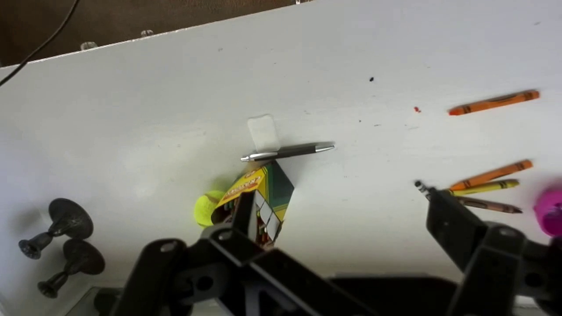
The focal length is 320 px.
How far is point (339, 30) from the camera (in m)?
0.366
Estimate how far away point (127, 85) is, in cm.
46.2
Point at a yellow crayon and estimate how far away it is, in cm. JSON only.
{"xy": [508, 183], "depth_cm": 39.8}
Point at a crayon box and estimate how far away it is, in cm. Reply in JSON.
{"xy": [264, 181], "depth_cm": 40.0}
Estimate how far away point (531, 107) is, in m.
0.357
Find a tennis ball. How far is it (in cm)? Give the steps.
Pixel: (207, 201)
Endpoints: (199, 224), (213, 190)
Apparent span = √((213 - 199)² + (224 - 190)²) = 37 px
Real span ≈ 5.3 cm
Distance = focal length · real span / apparent span = 320 · 5.3 / 37 = 45.8 cm
